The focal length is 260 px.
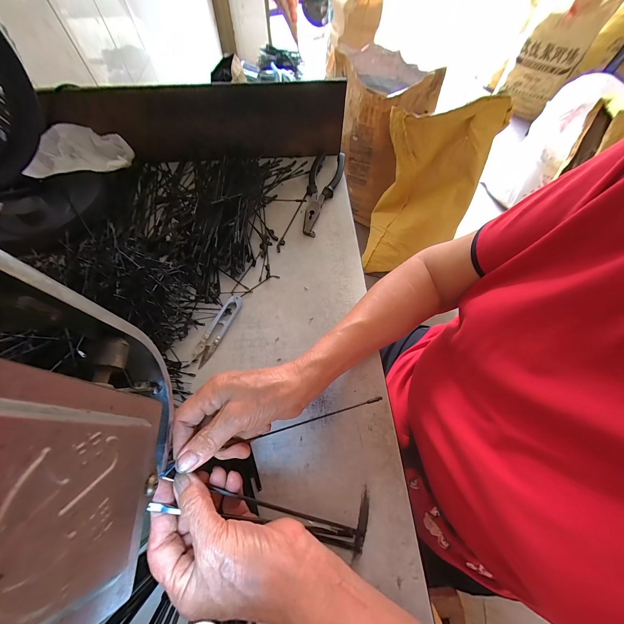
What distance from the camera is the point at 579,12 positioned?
1.576m

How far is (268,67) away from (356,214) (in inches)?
34.94

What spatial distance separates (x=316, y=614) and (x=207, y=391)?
161 millimetres

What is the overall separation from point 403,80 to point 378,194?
16.19 inches

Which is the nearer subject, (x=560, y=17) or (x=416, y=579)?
(x=416, y=579)

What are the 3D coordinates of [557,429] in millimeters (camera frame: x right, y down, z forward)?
(166, 80, 177)

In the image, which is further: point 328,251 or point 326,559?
point 328,251

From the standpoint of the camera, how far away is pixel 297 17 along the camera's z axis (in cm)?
170.6

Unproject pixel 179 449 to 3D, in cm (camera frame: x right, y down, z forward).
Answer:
(-11.0, 11.4, 21.8)

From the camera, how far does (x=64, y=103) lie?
1.276 ft

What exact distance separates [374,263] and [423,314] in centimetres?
95.3

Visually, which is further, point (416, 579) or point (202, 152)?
point (202, 152)

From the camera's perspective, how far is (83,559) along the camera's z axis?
9.7cm

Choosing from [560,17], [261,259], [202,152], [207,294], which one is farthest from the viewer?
[560,17]

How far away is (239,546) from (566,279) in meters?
0.289

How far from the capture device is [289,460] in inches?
11.00

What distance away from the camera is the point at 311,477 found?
0.273 metres

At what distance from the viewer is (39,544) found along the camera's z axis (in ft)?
0.267

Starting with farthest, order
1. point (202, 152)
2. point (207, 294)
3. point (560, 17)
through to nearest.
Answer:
point (560, 17) > point (202, 152) > point (207, 294)

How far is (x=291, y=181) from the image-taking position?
45.1 centimetres

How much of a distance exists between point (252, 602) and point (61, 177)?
1.764 feet

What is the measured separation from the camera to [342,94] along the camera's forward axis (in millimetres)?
417

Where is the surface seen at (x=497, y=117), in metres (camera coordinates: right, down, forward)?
(0.540, -0.567, 0.764)
